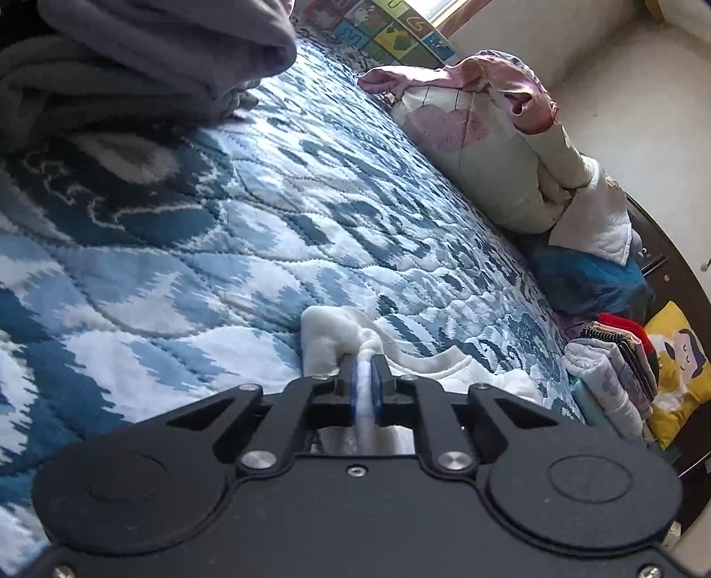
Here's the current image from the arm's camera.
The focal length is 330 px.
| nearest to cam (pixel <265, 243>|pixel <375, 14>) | pixel <265, 243> |
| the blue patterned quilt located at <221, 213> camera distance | 18 cm |
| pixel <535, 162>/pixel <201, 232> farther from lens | pixel <535, 162> |
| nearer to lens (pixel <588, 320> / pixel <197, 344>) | pixel <197, 344> |
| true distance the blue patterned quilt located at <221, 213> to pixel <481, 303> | 33 cm |
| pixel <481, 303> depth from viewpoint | 40 cm |
